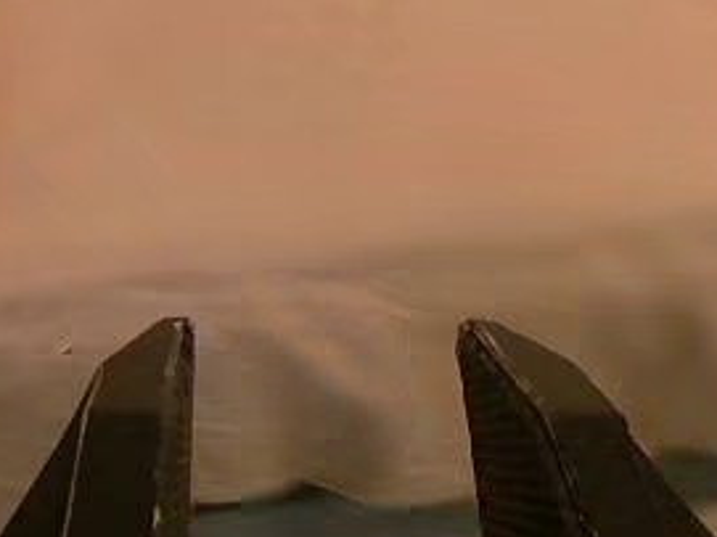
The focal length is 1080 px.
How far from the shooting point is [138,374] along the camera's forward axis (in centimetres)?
9.7

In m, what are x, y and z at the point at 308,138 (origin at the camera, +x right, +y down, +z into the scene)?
(-0.022, -0.056, 0.459)

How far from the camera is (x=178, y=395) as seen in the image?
97 mm

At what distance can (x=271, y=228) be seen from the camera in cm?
44.1

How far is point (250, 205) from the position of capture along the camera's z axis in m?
0.44

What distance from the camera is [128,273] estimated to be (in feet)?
1.40

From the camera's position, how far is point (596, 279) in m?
0.46

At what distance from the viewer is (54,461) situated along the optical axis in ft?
0.28

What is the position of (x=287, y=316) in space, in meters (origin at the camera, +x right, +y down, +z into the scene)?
(-0.030, 0.020, 0.440)

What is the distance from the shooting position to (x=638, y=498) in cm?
8.5

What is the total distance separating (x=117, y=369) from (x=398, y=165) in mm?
367

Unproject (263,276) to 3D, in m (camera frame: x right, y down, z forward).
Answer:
(-0.040, 0.003, 0.437)

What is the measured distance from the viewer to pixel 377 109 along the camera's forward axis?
0.47m
